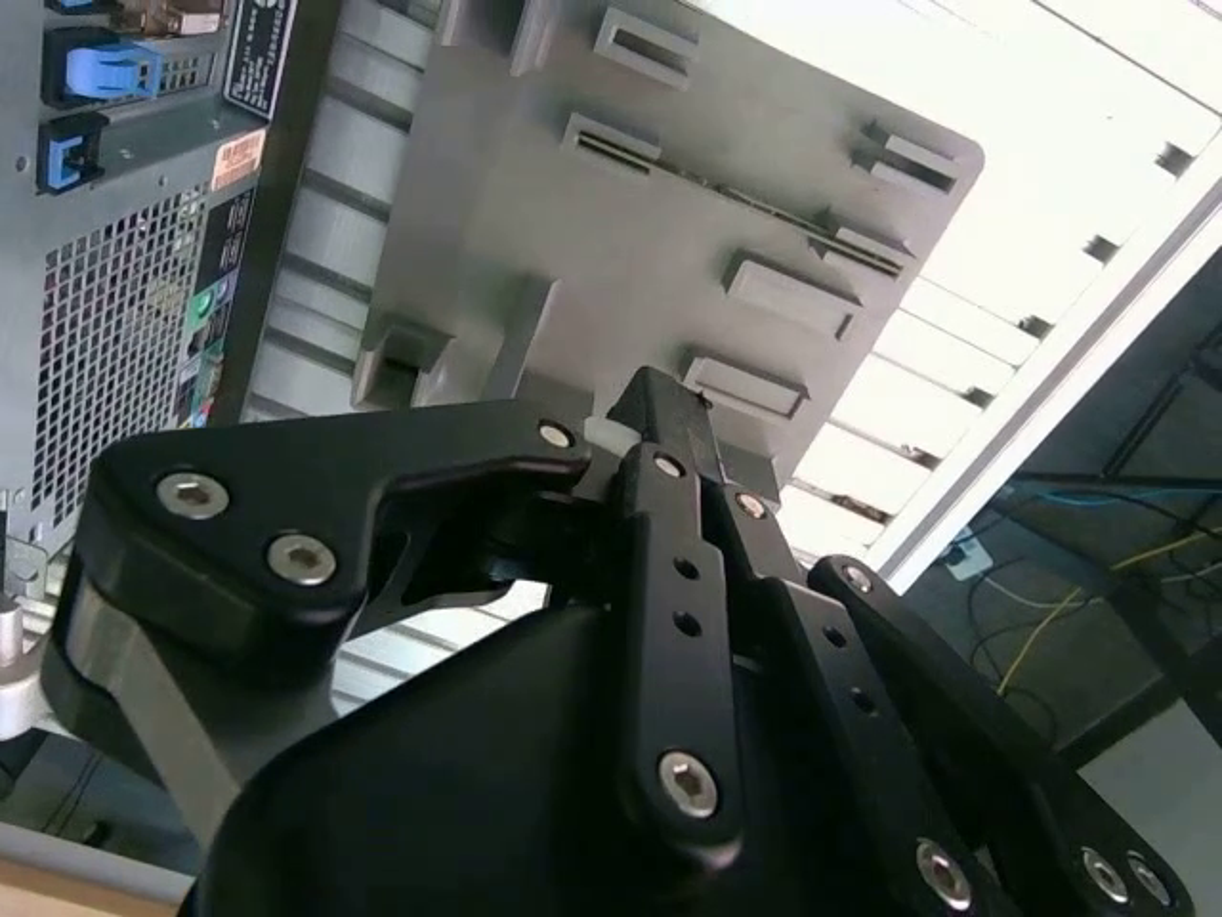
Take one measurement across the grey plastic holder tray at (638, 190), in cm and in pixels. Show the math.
Actual size ~ 21.5 cm
Edges: (404, 165), (901, 294)
Apparent size = sqrt((901 - 404)**2 + (294 - 165)**2) = 513 px
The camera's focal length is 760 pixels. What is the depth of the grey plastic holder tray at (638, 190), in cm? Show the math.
Depth = focal length * actual size / apparent size = 760 * 21.5 / 513 = 31.9 cm
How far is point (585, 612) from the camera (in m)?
0.092
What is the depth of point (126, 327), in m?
0.248
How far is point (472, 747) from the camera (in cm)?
6.8
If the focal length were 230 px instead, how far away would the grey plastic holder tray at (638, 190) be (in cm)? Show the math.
Depth = focal length * actual size / apparent size = 230 * 21.5 / 513 = 9.6 cm
